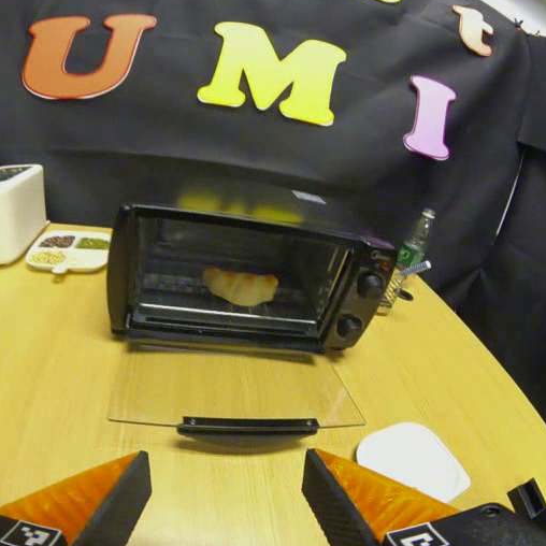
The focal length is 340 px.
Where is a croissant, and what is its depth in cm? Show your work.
Pixel: (246, 290)
Edges: (204, 284), (275, 292)
Apparent span = √((275 - 204)² + (292 - 284)²) = 71 px
Actual span ≈ 9.3 cm
Depth = focal length · actual span / apparent span = 340 · 9.3 / 71 = 44.5 cm
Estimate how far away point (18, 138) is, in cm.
59.1
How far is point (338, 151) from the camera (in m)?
0.725
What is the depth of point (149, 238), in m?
0.373
